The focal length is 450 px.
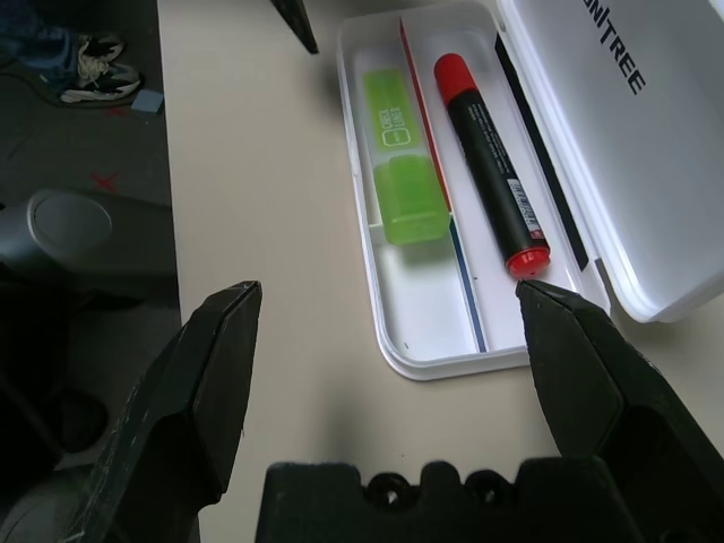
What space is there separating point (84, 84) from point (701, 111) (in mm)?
1511

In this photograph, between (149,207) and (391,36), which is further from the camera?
(149,207)

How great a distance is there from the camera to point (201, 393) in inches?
3.17

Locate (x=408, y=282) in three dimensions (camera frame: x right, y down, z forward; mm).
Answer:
(22, 5, 188)

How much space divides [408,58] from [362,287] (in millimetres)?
133

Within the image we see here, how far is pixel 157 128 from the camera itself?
1.24 metres

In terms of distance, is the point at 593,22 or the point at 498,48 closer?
the point at 593,22

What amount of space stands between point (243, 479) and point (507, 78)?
221mm

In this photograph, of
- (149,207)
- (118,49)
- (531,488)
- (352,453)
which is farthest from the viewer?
(118,49)

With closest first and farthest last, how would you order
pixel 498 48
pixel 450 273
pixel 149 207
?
pixel 450 273 → pixel 498 48 → pixel 149 207

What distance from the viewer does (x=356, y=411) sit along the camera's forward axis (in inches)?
6.67

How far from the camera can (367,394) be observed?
172 mm

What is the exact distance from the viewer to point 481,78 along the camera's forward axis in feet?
0.75

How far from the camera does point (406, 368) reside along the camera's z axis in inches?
6.70

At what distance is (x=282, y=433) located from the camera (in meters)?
0.17

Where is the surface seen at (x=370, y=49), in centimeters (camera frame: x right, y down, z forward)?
(0.8, -12.5, 25.0)

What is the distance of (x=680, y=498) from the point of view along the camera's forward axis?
0.221 feet

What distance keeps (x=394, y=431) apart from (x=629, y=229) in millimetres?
112

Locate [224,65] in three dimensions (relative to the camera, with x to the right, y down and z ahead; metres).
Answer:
(-0.077, -0.120, 0.257)

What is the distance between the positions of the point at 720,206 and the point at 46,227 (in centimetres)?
41.3

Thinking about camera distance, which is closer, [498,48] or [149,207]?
[498,48]

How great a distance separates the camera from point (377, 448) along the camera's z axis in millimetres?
163

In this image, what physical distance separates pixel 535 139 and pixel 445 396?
0.407ft
